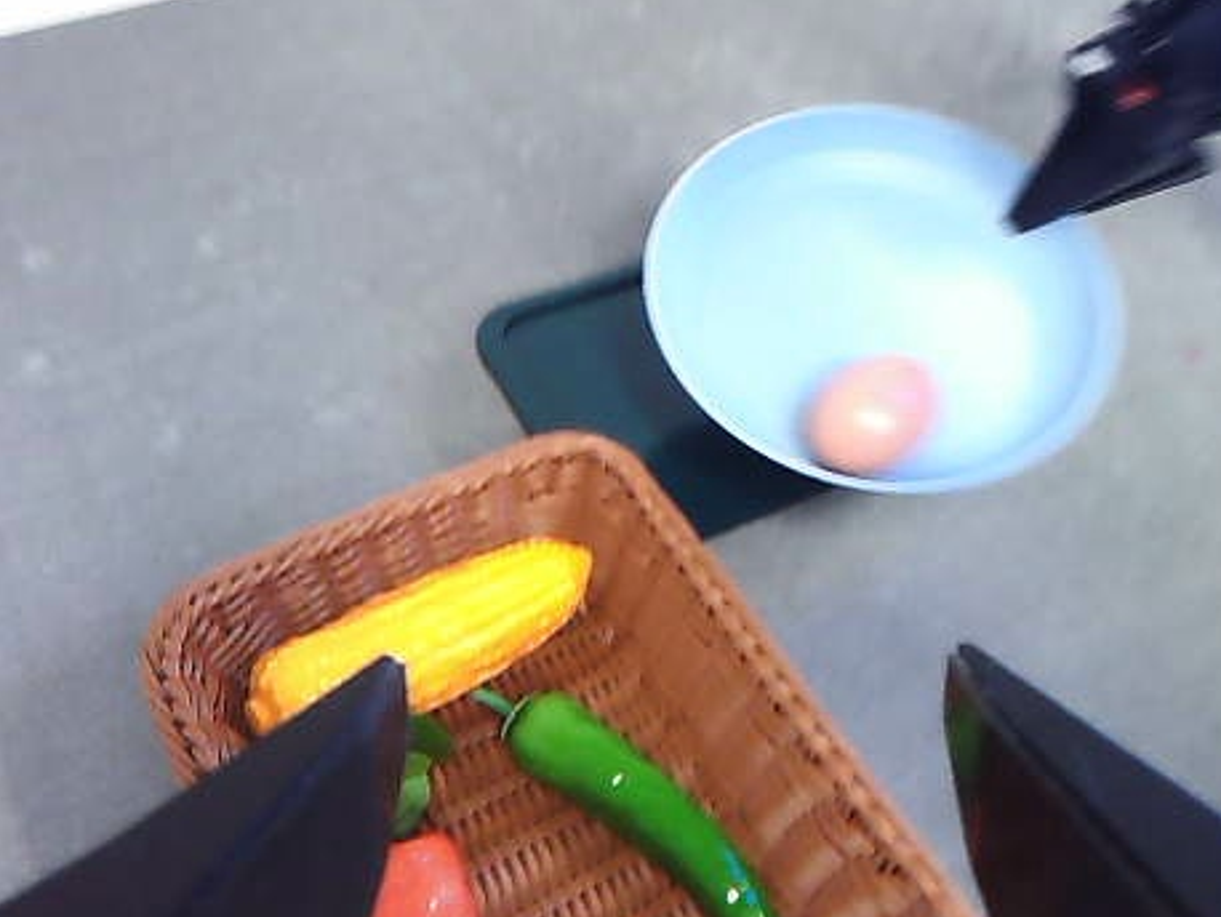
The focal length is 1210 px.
the corn observed depth: 454 millimeters.
width of the egg: 69 millimeters.
distant one of the egg, the green pepper: The egg.
